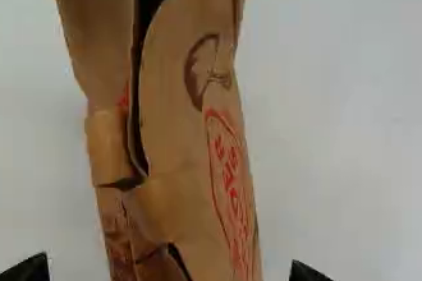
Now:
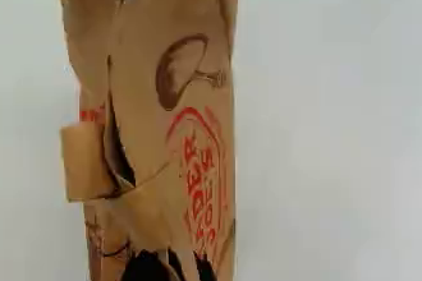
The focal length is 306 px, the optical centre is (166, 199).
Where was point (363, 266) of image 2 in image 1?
[400, 278]
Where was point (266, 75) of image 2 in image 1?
[294, 55]
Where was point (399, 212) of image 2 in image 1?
out of view
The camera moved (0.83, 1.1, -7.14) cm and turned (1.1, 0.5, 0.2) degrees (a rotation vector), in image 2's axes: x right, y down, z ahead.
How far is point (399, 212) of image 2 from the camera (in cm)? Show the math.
Same point in image 1: out of view, so can't triangulate
Depth ≈ 53.5 cm
